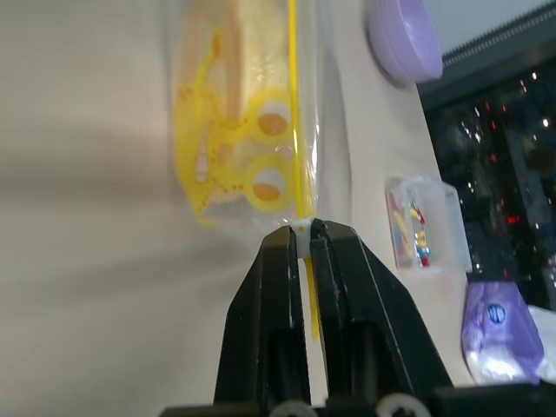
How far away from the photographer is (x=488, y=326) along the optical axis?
388 mm

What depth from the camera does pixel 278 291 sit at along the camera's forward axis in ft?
0.228

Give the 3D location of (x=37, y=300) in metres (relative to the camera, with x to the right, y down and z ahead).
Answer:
(-0.088, 0.034, 0.125)

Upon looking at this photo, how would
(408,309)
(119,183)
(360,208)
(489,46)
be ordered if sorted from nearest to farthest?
1. (408,309)
2. (119,183)
3. (360,208)
4. (489,46)

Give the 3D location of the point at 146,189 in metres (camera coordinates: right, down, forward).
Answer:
(-0.061, -0.009, 0.163)

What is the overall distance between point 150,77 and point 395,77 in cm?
32.1

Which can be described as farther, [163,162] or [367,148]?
[367,148]

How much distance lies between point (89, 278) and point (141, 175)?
5.2 cm

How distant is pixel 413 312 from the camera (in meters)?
0.064

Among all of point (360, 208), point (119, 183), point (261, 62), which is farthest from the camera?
point (360, 208)

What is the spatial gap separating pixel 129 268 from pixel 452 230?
38.2cm

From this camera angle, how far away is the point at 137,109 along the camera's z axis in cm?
16.8

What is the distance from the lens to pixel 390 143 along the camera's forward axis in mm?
384

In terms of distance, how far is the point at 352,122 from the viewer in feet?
1.080

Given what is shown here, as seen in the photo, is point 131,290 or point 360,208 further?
point 360,208

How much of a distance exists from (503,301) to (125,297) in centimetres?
42.5

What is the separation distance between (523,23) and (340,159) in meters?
0.494

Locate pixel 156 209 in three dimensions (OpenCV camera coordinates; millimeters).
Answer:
(-57, 1, 165)

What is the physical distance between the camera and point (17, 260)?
4.84 inches

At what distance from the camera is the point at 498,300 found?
40.2cm

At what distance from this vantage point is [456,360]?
0.377 m

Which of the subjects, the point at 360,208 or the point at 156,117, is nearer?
the point at 156,117
